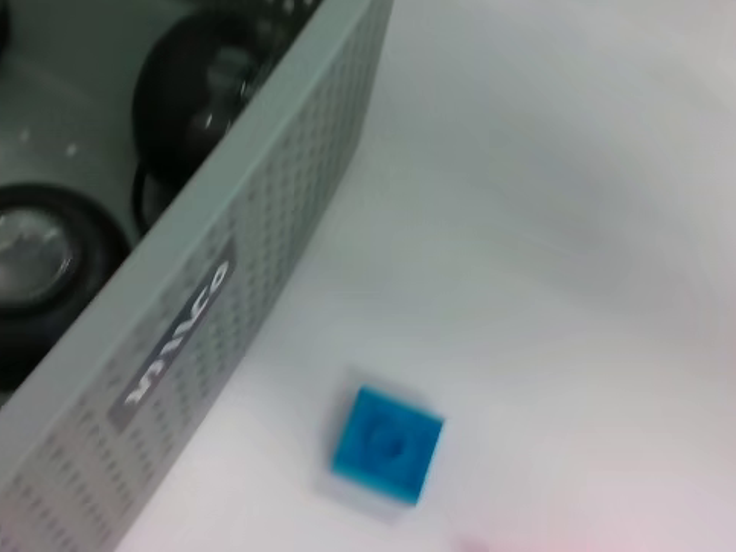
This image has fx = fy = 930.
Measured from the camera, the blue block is 32.3 cm away.
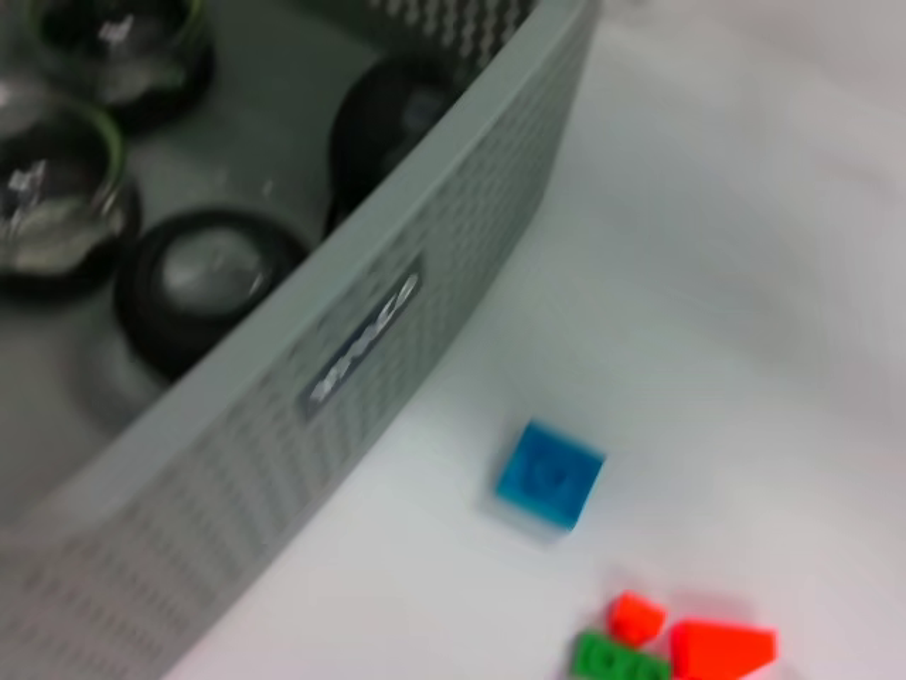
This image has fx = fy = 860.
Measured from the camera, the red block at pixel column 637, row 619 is 29.3 cm away.
